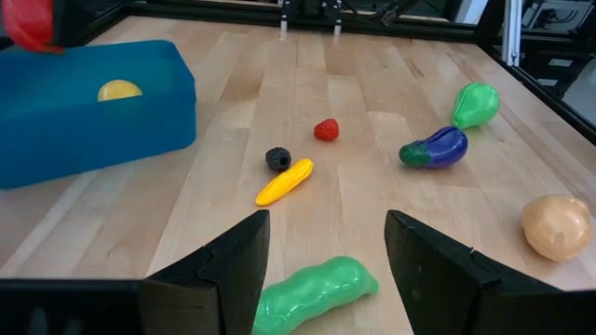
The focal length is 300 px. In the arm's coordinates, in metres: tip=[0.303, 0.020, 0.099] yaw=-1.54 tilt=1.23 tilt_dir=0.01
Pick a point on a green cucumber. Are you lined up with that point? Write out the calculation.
Green cucumber: pixel (315, 291)
Where the gripper would land if it went straight down: below the picture
Gap right in the picture ≈ 0.005 m
Gap up in the picture ≈ 0.018 m
Picture right, in the arm's axes = (cos(yaw), sin(yaw)) = (cos(-1.54), sin(-1.54)) = (0.031, -1.000)
Picture up, in the arm's axes = (-sin(yaw), cos(yaw)) = (1.000, 0.031)
Move = gap right × picture right + gap up × picture up = 0.005 × (0.031, -1.000) + 0.018 × (1.000, 0.031) = (0.018, -0.004) m
Target = tip + move = (0.303, 0.020) + (0.018, -0.004) = (0.321, 0.016) m
Distance to move = √(0.018² + (-0.004)²) = 0.018 m
Lined up (within 0.02 m)? 0.018 < 0.02, so yes
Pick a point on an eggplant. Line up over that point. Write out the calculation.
Eggplant: pixel (434, 149)
Where the gripper would land if it went straight down: below the picture
Gap right in the picture ≈ 0.124 m
Gap up in the picture ≈ 0.164 m
Picture right, in the arm's axes = (cos(yaw), sin(yaw)) = (cos(-1.54), sin(-1.54)) = (0.031, -1.000)
Picture up, in the arm's axes = (-sin(yaw), cos(yaw)) = (1.000, 0.031)
Move = gap right × picture right + gap up × picture up = 0.124 × (0.031, -1.000) + 0.164 × (1.000, 0.031) = (0.168, -0.119) m
Target = tip + move = (0.303, 0.020) + (0.168, -0.119) = (0.471, -0.099) m
Distance to move = √(0.168² + (-0.119)²) = 0.206 m
Lined up before the move (within 0.02 m)? 0.206 ≥ 0.02, so no
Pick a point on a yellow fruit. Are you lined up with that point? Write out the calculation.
Yellow fruit: pixel (119, 90)
Where the gripper would land if it went straight down: below the picture
Gap right in the picture ≈ -0.189 m
Gap up in the picture ≈ 0.209 m
Picture right, in the arm's axes = (cos(yaw), sin(yaw)) = (cos(-1.54), sin(-1.54)) = (0.031, -1.000)
Picture up, in the arm's axes = (-sin(yaw), cos(yaw)) = (1.000, 0.031)
Move = gap right × picture right + gap up × picture up = -0.189 × (0.031, -1.000) + 0.209 × (1.000, 0.031) = (0.203, 0.195) m
Target = tip + move = (0.303, 0.020) + (0.203, 0.195) = (0.506, 0.215) m
Distance to move = √(0.203² + 0.195²) = 0.281 m
Lined up (within 0.02 m)? 0.281 ≥ 0.02, so no
